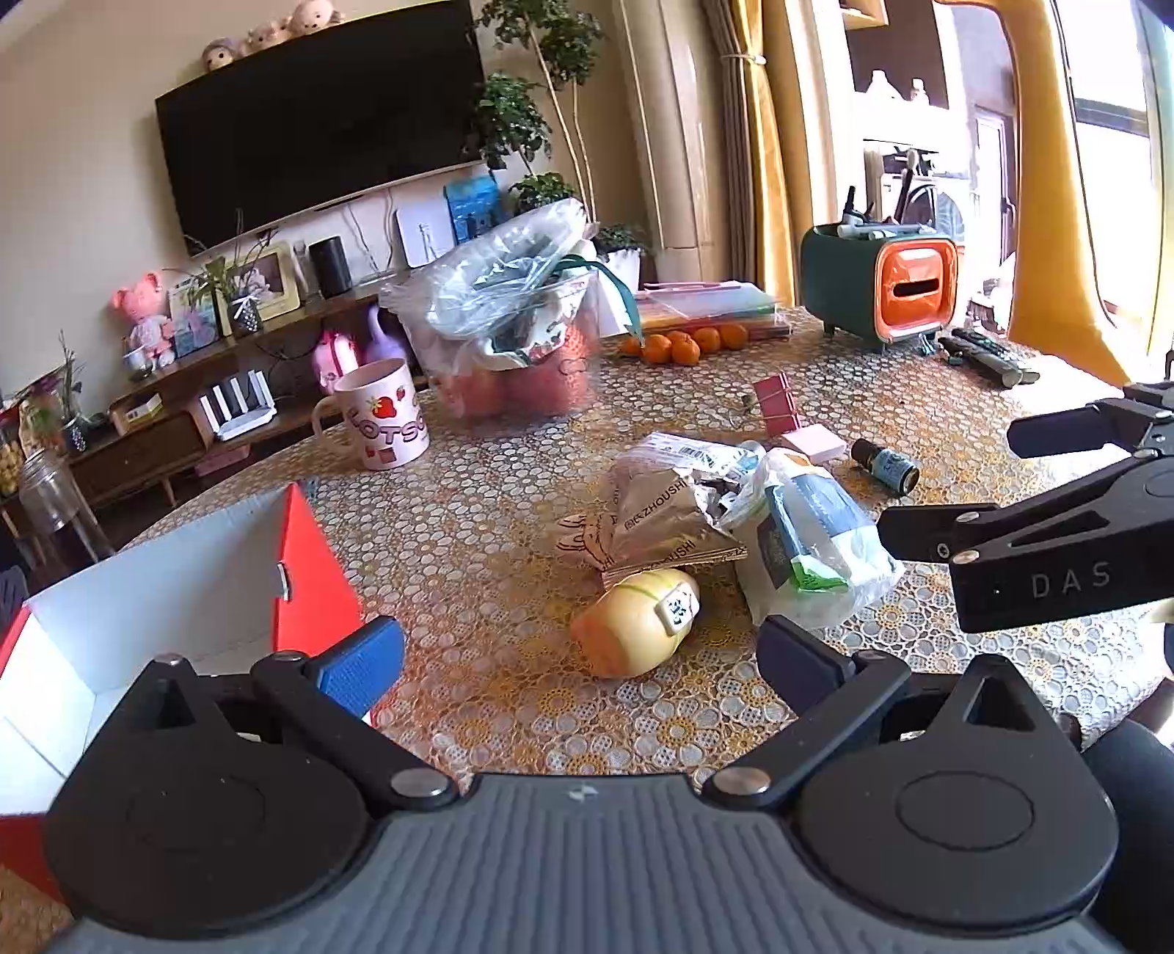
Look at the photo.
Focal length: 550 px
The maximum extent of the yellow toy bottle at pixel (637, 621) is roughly 69 mm.
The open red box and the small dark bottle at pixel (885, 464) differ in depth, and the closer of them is the open red box.
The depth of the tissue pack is 278 mm.
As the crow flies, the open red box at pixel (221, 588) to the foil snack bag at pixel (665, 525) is 303 mm.
